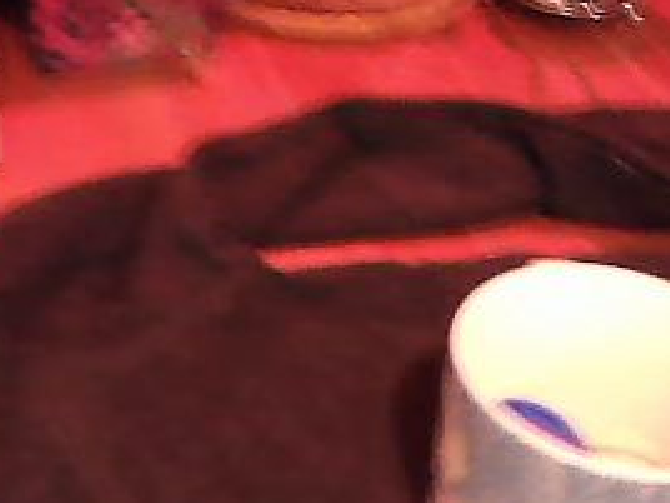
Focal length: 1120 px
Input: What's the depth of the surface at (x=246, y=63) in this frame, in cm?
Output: 57.5 cm
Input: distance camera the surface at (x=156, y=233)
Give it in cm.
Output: 40.7 cm
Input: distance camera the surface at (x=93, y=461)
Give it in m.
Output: 0.336 m
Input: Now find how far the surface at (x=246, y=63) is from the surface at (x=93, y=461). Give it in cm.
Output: 28.8 cm
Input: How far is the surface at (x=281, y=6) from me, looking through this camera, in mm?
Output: 596 mm
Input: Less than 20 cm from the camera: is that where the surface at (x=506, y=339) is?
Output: no
